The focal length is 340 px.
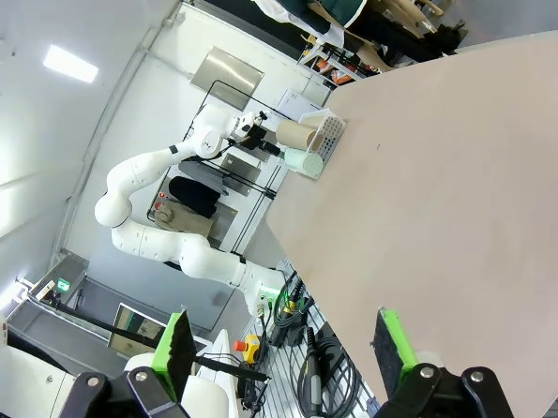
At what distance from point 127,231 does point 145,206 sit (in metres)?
3.463

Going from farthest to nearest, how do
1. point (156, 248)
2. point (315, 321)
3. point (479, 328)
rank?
point (156, 248) > point (315, 321) > point (479, 328)

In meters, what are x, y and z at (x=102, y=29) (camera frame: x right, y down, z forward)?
(-1.727, -1.775, 2.704)

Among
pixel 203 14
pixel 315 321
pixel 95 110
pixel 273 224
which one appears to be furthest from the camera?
pixel 203 14

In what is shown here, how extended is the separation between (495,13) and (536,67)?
2141mm

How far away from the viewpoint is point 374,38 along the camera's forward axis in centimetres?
202.0

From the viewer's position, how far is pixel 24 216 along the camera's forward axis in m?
2.911

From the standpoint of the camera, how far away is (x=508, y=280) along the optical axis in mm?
313

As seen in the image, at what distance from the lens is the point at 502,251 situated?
338mm

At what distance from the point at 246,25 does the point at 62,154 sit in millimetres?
2826

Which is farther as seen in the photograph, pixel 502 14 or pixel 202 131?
pixel 502 14

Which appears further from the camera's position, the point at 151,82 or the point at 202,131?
the point at 151,82

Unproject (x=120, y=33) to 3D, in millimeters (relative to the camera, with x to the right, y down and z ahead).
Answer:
(-1718, -1922, 3081)

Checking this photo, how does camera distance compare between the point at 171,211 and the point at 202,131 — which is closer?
the point at 202,131

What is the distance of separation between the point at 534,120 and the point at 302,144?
0.686 m

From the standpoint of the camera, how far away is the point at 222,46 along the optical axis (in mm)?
4097

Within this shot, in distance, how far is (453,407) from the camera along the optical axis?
81 mm

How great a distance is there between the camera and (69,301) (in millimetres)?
3924

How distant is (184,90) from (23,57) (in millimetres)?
2404

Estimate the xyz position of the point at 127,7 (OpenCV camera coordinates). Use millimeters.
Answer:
(-1578, -2116, 2861)

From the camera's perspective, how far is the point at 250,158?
4387mm

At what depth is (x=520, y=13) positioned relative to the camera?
1513 mm

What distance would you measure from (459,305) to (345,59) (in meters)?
3.147
